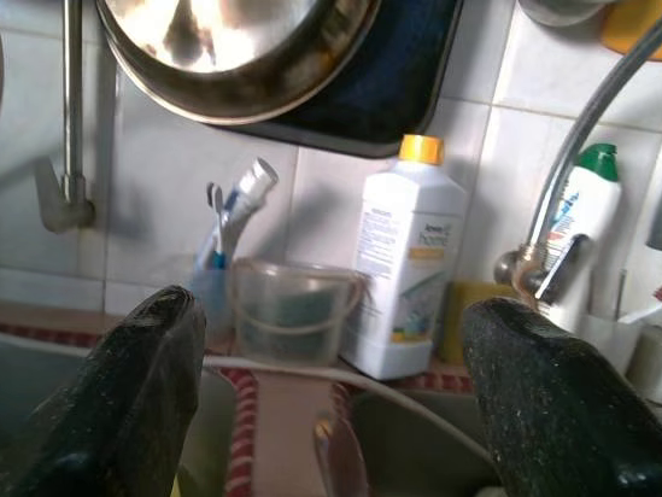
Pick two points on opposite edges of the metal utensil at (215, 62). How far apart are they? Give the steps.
Actual span ≈ 20.9 cm
Opposite edges: (118, 62), (345, 62)
Apparent span = 345 - 118 = 227 px
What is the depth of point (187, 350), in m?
0.089
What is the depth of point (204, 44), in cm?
39.7
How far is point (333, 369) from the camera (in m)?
0.438
